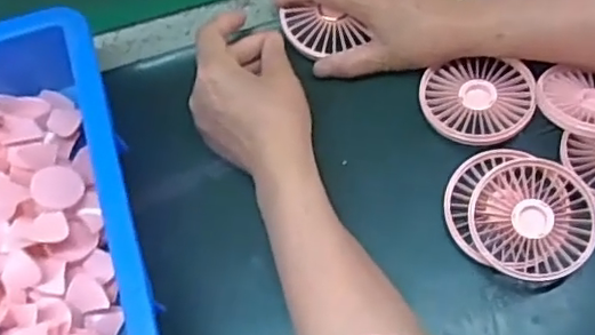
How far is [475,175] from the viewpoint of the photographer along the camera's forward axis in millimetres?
474

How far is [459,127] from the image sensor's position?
0.483 m

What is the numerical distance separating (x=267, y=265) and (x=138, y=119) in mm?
153

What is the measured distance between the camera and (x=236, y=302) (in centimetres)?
47.0

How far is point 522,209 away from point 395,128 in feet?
0.379

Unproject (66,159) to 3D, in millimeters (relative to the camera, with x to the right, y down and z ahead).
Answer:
(-165, -6, 511)

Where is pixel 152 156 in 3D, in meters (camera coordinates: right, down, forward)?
(-0.106, -0.008, 0.513)

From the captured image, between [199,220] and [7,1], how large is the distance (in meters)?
0.284

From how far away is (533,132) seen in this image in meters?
0.487

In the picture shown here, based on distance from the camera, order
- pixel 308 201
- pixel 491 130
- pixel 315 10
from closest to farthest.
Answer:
pixel 308 201 < pixel 491 130 < pixel 315 10

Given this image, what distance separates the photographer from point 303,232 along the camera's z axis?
1.381ft

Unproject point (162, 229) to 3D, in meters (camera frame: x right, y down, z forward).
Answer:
(-0.094, 0.044, 0.490)

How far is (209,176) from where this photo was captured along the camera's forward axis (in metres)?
0.507

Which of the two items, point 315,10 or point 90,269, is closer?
point 90,269

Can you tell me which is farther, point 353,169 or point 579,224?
point 353,169

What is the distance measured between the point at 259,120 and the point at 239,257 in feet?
0.326

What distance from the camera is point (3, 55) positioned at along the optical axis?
511 millimetres

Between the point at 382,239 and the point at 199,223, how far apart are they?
0.132 metres

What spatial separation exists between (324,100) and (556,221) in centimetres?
19.9

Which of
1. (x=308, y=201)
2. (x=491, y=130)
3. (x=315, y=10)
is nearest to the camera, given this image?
(x=308, y=201)

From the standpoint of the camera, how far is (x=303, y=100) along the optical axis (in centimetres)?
47.6

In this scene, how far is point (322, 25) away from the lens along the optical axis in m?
0.531

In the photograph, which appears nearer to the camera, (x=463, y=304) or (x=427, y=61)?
(x=463, y=304)
